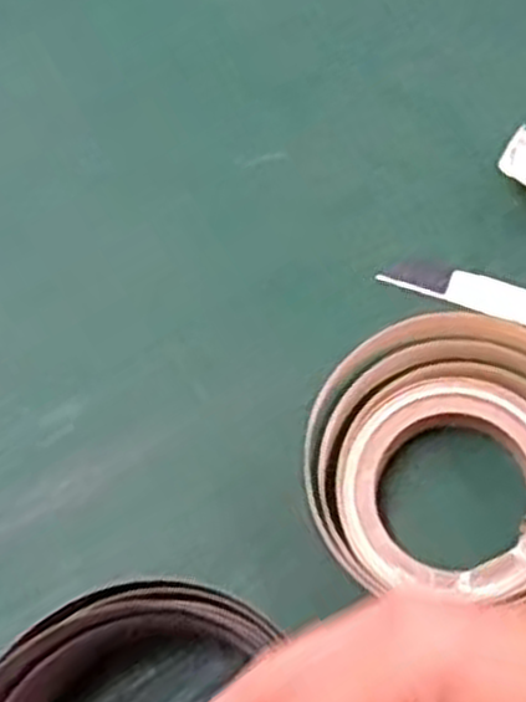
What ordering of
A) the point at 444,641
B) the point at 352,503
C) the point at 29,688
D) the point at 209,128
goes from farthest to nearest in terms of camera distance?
1. the point at 209,128
2. the point at 352,503
3. the point at 29,688
4. the point at 444,641

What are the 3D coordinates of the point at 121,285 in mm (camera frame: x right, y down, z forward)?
(-78, -38, 568)

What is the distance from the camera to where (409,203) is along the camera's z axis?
55.7 cm

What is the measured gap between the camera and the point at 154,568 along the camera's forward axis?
1.647 feet

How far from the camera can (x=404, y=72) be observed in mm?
583

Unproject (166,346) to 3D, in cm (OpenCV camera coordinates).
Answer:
(-5.1, -0.4, 55.3)

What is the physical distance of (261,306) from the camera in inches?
21.83

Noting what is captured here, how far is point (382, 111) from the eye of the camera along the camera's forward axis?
0.575 meters

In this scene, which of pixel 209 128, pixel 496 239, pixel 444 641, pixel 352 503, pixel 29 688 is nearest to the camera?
pixel 444 641

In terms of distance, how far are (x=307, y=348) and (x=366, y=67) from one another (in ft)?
0.598

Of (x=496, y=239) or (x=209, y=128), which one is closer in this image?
(x=496, y=239)

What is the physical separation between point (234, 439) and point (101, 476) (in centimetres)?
6.8

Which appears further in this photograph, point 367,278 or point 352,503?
point 367,278

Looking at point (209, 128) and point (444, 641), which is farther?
point (209, 128)

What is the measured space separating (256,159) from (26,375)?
17.5cm

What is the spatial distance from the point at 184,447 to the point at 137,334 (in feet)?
0.231

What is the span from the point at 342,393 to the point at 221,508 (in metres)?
0.085

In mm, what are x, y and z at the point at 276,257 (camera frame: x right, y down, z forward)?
(8, -53, 560)

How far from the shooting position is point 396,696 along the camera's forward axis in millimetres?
280

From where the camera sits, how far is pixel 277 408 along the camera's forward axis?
53.2cm

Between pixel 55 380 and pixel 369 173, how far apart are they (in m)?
0.206

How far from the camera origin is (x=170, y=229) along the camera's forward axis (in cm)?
57.6

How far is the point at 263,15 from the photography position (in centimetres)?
63.0
